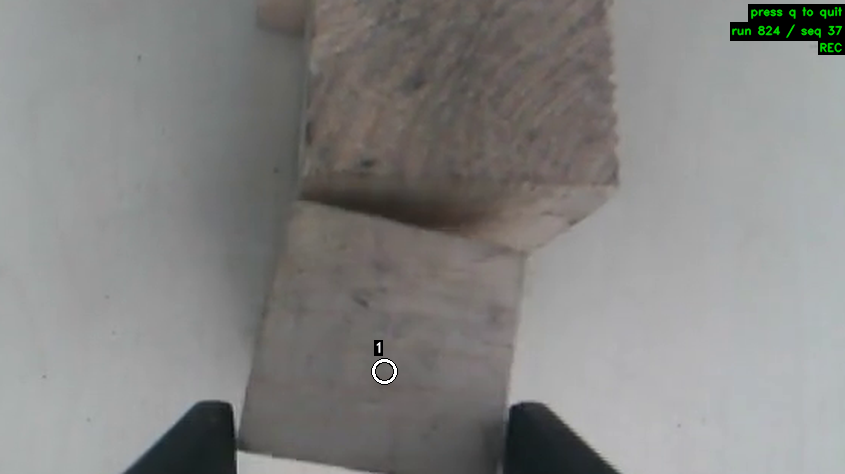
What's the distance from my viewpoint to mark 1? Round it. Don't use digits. eleven centimetres
